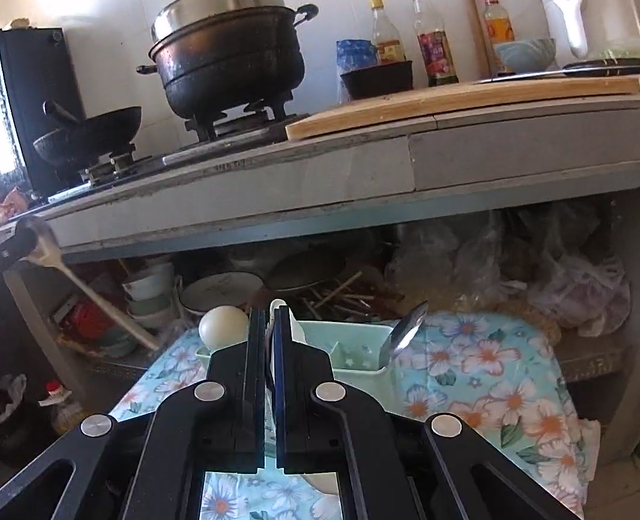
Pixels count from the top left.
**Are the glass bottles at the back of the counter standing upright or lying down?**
standing upright

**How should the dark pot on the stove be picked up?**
Check that it isn't hot, then lift it level by both side handles.

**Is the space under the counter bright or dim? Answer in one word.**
Dim

**closest to cam between pixel x=358, y=302 and the floral cloth located at x=473, y=374?**
the floral cloth located at x=473, y=374

**Taking the point located at x=405, y=329 as the reference, how far behind it is the grey counter located at x=504, y=148 in depth, in cm?**
roughly 6.3 centimetres

